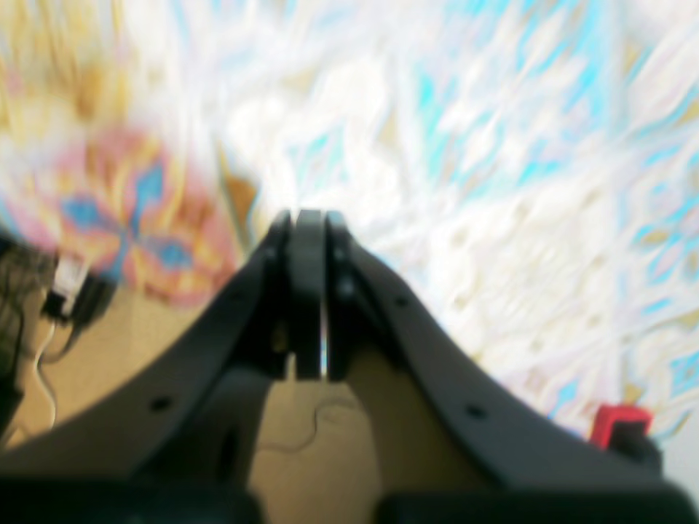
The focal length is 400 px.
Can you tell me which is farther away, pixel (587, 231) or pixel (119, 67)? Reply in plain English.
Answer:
Probably pixel (587, 231).
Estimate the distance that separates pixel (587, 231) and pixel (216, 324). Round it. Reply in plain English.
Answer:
Looks like 20 cm.
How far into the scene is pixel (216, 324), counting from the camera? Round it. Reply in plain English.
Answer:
Estimated at 7 cm.
